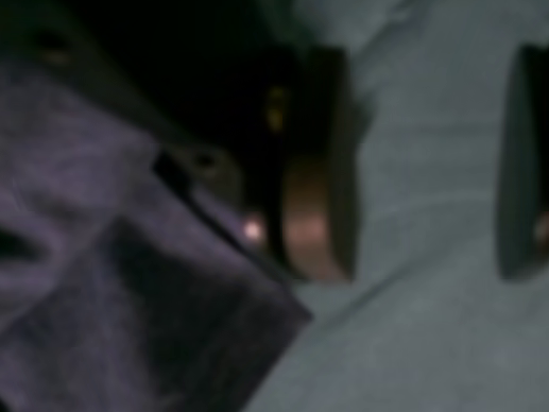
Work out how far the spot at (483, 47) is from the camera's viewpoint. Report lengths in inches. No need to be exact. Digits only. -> 7
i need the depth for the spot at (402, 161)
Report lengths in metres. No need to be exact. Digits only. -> 0.18
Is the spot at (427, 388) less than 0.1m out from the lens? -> No
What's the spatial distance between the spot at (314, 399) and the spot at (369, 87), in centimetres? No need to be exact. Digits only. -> 11
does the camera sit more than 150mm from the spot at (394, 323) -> Yes
